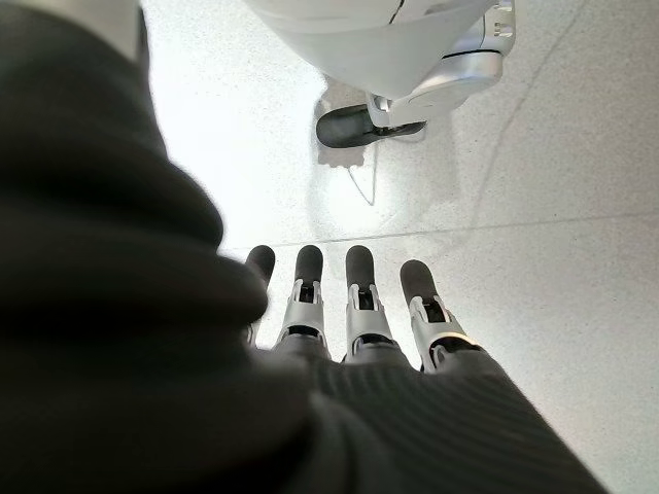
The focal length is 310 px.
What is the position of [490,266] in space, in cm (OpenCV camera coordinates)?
(33.5, 3.0, 54.6)

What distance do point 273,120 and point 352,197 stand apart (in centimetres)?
19.8

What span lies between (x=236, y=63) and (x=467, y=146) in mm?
425

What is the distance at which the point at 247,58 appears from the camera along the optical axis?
53.7 cm

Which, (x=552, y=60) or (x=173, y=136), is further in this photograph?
(x=173, y=136)

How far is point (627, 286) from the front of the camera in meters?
0.523

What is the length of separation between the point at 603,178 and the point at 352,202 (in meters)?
0.406

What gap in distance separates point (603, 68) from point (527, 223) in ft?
0.841

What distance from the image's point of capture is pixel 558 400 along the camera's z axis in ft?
1.915

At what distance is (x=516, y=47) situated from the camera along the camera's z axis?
0.465m

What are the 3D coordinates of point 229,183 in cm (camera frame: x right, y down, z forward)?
(-14.4, -12.8, 59.5)

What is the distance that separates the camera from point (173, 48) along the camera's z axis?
1.827 ft

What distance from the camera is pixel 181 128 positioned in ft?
1.922

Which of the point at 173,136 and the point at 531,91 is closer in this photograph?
the point at 531,91

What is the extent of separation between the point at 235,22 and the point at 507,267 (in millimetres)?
643

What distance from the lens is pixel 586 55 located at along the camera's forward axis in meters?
0.454

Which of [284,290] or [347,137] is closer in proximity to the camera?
[347,137]

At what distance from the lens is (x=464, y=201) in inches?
20.79

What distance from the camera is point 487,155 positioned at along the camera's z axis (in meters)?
0.507

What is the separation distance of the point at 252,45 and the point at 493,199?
49.2 cm

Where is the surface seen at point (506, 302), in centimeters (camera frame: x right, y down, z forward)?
(37.0, 9.6, 55.7)
